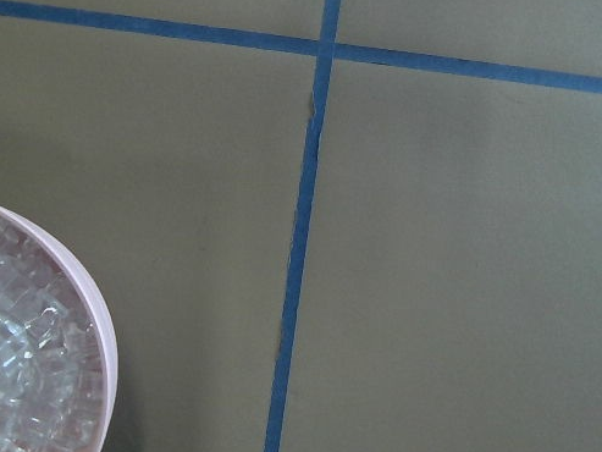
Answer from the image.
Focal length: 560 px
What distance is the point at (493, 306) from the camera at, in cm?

It's roughly 37.4 cm from the lens.

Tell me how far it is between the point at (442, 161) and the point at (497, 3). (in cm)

About 10.7 cm.

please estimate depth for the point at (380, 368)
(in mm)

The point at (380, 368) sits about 374 mm away.

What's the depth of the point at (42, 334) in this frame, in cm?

The depth is 31.6 cm.

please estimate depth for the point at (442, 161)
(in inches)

It's about 14.6 in away.

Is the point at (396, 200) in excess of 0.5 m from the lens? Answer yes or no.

no

